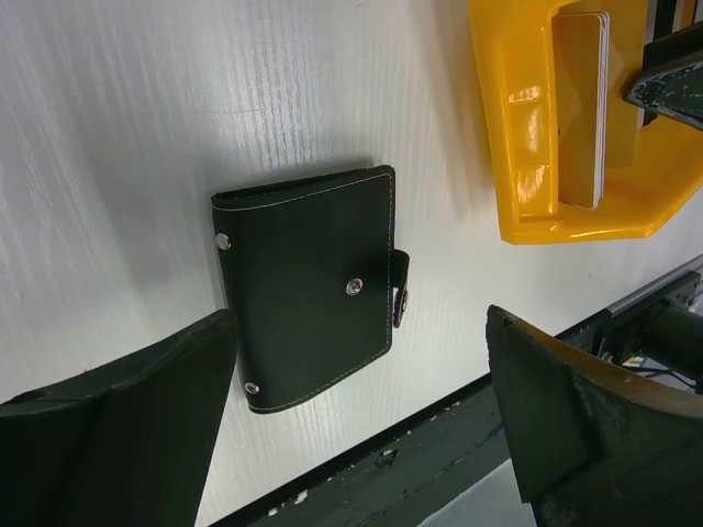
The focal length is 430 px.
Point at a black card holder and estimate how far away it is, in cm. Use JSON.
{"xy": [311, 262], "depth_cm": 17.8}
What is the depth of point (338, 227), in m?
0.18
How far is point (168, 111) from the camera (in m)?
0.14
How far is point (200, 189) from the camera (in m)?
0.15
